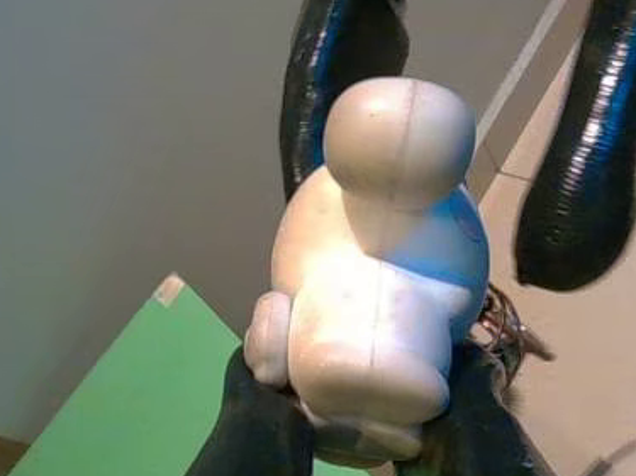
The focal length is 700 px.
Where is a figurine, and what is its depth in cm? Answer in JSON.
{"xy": [379, 253], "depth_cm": 7.9}
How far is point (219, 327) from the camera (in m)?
0.558
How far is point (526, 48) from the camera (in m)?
0.972
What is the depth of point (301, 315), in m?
0.080
